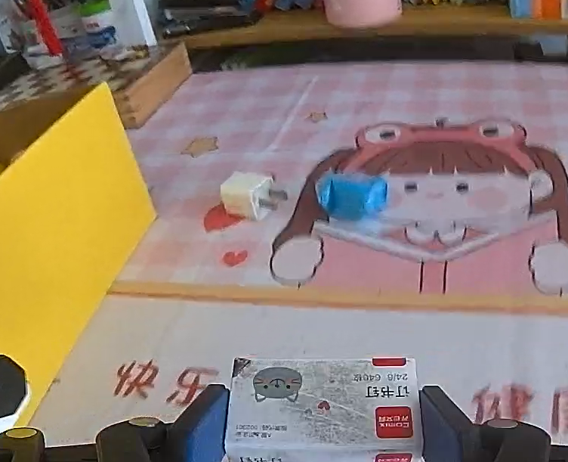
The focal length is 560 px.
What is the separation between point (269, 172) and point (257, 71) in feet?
0.768

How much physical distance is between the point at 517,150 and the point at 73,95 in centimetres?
33.4

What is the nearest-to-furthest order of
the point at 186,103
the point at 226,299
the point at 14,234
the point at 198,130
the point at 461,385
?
1. the point at 461,385
2. the point at 14,234
3. the point at 226,299
4. the point at 198,130
5. the point at 186,103

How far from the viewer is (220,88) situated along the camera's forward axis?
0.622 metres

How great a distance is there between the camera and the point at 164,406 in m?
0.286

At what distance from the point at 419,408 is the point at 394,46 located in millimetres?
583

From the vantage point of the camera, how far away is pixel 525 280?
0.991 feet

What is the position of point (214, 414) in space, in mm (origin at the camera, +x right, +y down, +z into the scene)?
(-15, 40, 118)

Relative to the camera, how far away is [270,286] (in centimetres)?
34.4

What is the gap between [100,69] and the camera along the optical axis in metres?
0.642

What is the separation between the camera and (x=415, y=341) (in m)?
0.287

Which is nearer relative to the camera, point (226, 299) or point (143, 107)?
point (226, 299)

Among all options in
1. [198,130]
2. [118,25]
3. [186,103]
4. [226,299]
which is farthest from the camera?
[118,25]

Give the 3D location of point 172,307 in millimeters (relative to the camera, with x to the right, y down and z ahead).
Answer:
(-70, 47, 347)

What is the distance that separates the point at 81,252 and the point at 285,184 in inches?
6.45

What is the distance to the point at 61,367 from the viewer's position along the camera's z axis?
0.323 metres

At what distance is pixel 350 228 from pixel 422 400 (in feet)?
0.820

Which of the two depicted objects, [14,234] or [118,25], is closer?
[14,234]

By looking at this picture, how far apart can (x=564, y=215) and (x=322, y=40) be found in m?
0.420

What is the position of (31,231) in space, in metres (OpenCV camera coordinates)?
(-0.145, -0.002, 0.302)

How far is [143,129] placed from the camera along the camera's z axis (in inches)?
22.63

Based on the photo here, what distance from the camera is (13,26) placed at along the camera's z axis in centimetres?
91.3

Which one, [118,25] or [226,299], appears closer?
[226,299]
